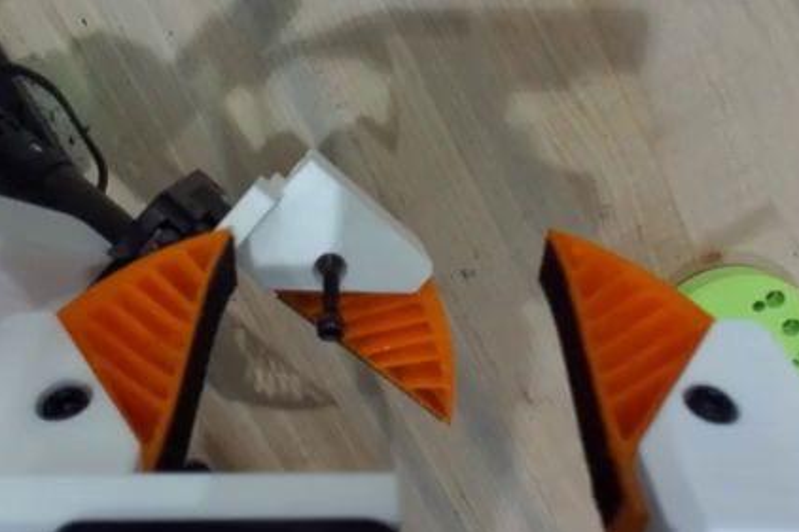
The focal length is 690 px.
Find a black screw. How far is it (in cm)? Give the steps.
Position in the image: (328, 286)
Edge pixels: (330, 252), (330, 339)
Span in the image = 339 − 252 = 87 px
True span ≈ 2.6 cm
Distance from the camera = focal length × true span ÷ span in the image = 690 × 2.6 ÷ 87 = 20.6 cm
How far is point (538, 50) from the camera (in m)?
0.355
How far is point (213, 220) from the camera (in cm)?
21.3
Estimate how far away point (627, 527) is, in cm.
10.7
